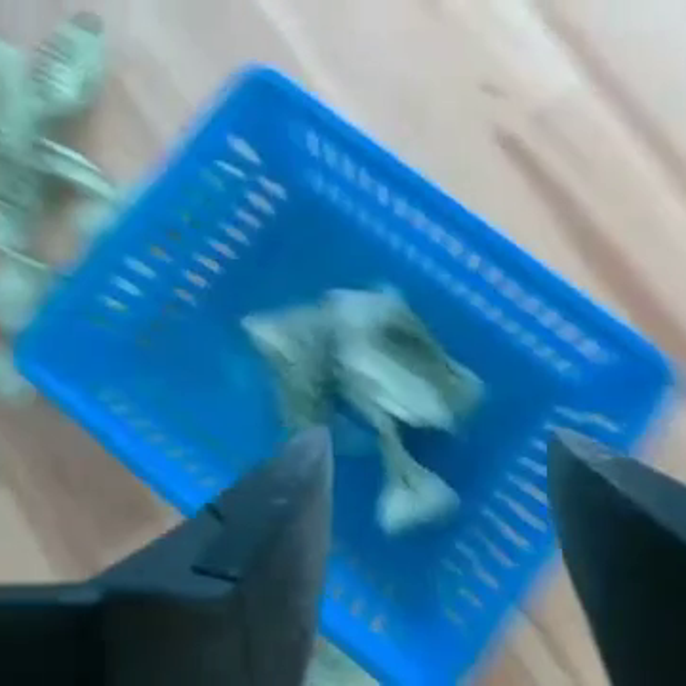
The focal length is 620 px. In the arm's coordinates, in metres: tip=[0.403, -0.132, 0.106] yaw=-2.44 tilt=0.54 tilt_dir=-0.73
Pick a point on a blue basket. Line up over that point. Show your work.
Blue basket: at (342, 363)
Where the gripper would land: (445, 451)
Offset right in the picture ≈ -0.033 m
Offset up in the picture ≈ 0.028 m
Picture right, in the arm's axes = (cos(yaw), sin(yaw)) = (cos(-2.44), sin(-2.44)) = (-0.764, -0.645)
Picture up, in the arm's axes = (-sin(yaw), cos(yaw)) = (0.645, -0.764)
Move = offset right * picture right + offset up * picture up = -0.033 * (-0.764, -0.645) + 0.028 * (0.645, -0.764) = (0.043, 0.000) m
New position = tip + move = (0.403, -0.132) + (0.043, 0.000) = (0.446, -0.132) m
Distance to move = sqrt(0.043^2 + 0.000^2) = 0.043 m
Lined up already (within 0.02 m)? 0.043 >= 0.02, so no
